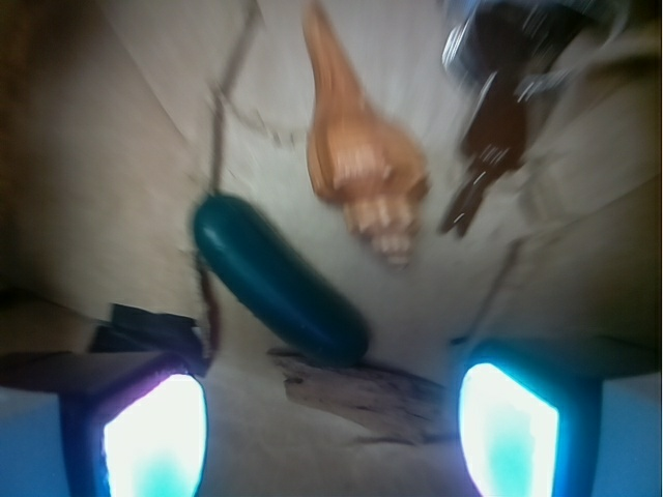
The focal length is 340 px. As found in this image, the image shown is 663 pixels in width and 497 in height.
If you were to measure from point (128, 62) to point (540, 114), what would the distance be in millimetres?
139

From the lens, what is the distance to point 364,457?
133mm

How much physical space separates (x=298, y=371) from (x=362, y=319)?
3.2cm

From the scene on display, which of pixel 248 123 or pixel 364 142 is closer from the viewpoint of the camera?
pixel 364 142

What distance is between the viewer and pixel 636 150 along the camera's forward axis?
0.094m

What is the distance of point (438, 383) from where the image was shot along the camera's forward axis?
0.401 ft

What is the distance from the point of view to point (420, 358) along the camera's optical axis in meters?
0.122

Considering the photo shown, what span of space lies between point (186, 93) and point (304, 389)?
0.117 metres

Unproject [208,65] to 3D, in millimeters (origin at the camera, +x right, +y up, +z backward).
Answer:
(-36, 64, -113)

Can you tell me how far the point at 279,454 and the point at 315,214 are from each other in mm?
100

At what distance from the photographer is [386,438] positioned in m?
0.130

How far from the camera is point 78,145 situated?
0.418 feet

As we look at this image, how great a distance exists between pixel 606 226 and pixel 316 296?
0.095m

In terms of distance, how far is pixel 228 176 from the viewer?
0.120m

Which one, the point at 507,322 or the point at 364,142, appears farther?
the point at 507,322

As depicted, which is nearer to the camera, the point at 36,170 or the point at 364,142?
the point at 364,142

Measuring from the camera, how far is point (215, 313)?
13.2 centimetres

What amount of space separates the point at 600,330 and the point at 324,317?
0.093 metres

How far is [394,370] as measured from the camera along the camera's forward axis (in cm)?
12.5

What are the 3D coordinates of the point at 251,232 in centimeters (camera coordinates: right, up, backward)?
(-1.9, 0.6, -10.3)

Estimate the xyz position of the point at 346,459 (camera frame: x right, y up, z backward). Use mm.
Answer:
(13, -83, -134)
